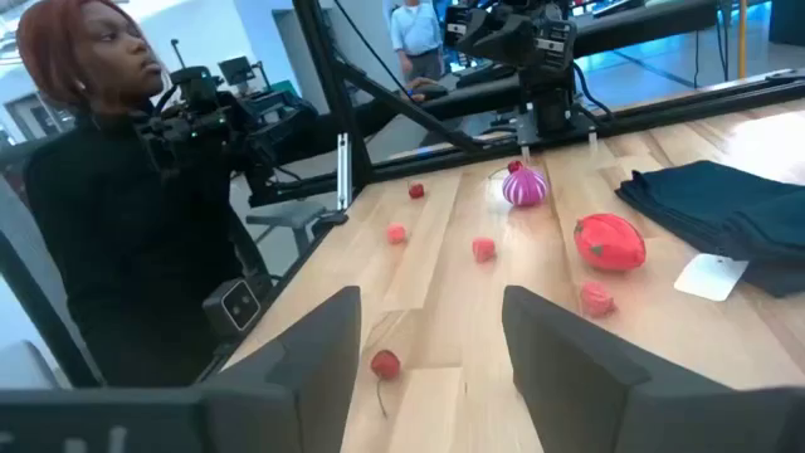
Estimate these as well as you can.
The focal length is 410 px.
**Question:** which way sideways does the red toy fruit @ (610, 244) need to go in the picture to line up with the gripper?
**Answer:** Left

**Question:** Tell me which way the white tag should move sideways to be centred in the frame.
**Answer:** Left

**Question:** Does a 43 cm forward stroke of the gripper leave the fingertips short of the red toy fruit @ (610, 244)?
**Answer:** Nope

